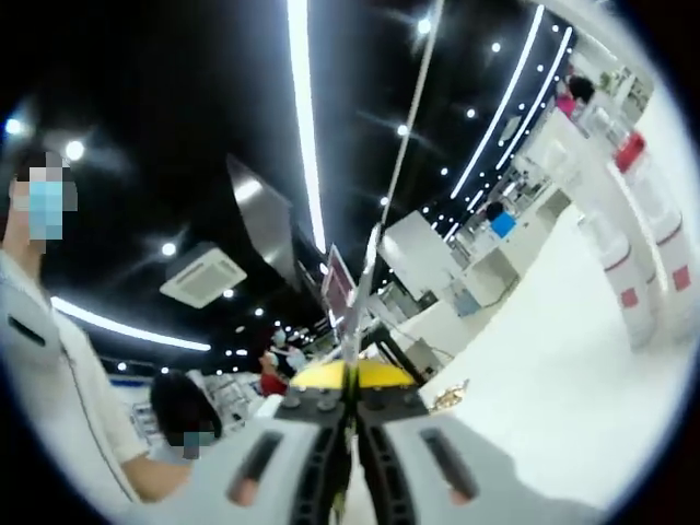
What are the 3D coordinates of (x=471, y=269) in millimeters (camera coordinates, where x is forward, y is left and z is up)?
(3177, -1846, -131)

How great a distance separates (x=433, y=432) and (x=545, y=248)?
783 millimetres

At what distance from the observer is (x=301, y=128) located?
1817mm

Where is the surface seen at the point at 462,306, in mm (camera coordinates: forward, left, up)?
(3583, -1908, -790)

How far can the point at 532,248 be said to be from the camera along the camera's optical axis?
2.000 m

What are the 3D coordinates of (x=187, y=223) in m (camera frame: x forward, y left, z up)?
(1.959, 1.739, 0.397)

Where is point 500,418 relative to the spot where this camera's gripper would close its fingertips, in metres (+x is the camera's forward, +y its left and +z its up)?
(0.031, -0.145, -0.110)

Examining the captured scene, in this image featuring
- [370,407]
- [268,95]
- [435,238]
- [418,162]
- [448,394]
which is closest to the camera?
[370,407]

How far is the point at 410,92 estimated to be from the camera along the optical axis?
87.94 inches

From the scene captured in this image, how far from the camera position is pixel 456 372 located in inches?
14.52

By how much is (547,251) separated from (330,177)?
274.8 centimetres

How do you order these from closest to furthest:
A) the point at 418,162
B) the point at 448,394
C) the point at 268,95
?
the point at 448,394 < the point at 268,95 < the point at 418,162

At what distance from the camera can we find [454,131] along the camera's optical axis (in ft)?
11.164

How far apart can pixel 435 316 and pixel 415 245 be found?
2.955m

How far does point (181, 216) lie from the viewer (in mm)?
1840

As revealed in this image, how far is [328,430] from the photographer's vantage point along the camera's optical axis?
0.190 feet

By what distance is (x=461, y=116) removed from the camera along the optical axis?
311.0 centimetres

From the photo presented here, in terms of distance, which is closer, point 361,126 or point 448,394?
point 448,394

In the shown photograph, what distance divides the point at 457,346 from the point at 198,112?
2.933 meters

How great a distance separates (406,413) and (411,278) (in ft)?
14.599

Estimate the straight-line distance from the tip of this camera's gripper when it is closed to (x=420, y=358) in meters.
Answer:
1.913

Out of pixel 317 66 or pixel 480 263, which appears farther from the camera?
pixel 480 263

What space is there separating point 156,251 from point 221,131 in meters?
1.510

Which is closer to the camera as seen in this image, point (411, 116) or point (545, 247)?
point (545, 247)

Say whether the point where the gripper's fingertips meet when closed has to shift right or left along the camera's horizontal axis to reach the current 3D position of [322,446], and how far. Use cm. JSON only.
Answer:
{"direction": "left", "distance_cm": 2.0}

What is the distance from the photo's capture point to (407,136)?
2841 millimetres

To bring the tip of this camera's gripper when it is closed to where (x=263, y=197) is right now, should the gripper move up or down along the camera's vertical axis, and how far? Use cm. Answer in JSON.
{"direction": "up", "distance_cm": 24.9}
